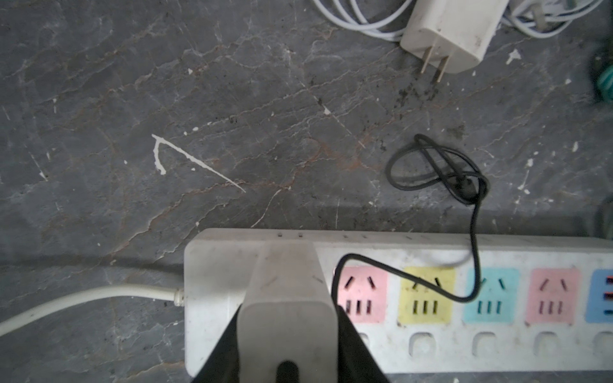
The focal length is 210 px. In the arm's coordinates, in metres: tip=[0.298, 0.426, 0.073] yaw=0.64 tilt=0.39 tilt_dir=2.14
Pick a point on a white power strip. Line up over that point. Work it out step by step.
White power strip: pixel (431, 348)
Where the gripper would land: (291, 313)
Error right in the image ≈ 0.087 m
Error up in the image ≈ -0.044 m
Image right, in the arm's axes = (cos(yaw), sin(yaw)) = (cos(0.64), sin(0.64)) = (0.802, 0.597)
Image up, in the arm's axes = (-sin(yaw), cos(yaw)) = (-0.597, 0.802)
Move = error right · image right + error up · image up = 0.087 · (0.802, 0.597) + (-0.044) · (-0.597, 0.802) = (0.096, 0.017) m
Goal = tip + move = (0.298, 0.426) + (0.096, 0.017) = (0.394, 0.443) m
Length of the move = √(0.096² + 0.017²) = 0.097 m
Lined up already (within 0.02 m)? 0.097 ≥ 0.02, so no
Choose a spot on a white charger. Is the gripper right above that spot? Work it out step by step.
White charger: pixel (450, 36)
Where the gripper would land: (291, 313)
Error right in the image ≈ 0.094 m
Error up in the image ≈ 0.131 m
Image right, in the arm's axes = (cos(yaw), sin(yaw)) = (cos(0.64), sin(0.64)) = (0.802, 0.597)
Image up, in the arm's axes = (-sin(yaw), cos(yaw)) = (-0.597, 0.802)
Move = error right · image right + error up · image up = 0.094 · (0.802, 0.597) + 0.131 · (-0.597, 0.802) = (-0.003, 0.161) m
Goal = tip + move = (0.298, 0.426) + (-0.003, 0.161) = (0.295, 0.587) m
Length of the move = √((-0.003)² + 0.161²) = 0.161 m
Lined up (within 0.02 m)? 0.161 ≥ 0.02, so no
